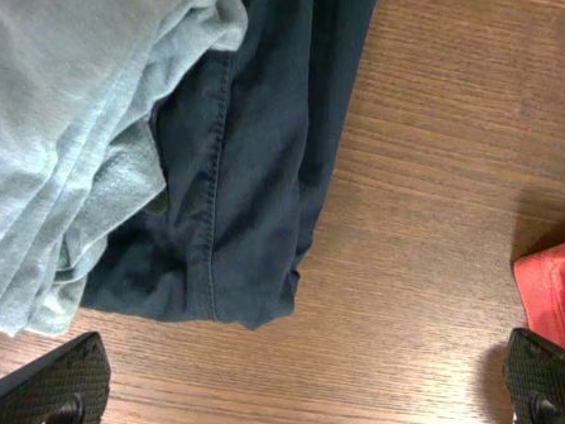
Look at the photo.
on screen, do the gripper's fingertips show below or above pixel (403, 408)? Above
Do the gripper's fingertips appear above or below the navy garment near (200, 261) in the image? Below
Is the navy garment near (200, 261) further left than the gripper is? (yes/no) Yes
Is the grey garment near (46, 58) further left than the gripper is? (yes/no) Yes
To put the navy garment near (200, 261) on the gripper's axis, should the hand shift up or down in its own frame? Down
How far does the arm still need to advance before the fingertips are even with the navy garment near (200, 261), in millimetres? 82 millimetres
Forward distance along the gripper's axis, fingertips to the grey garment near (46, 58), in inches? 2.2 inches
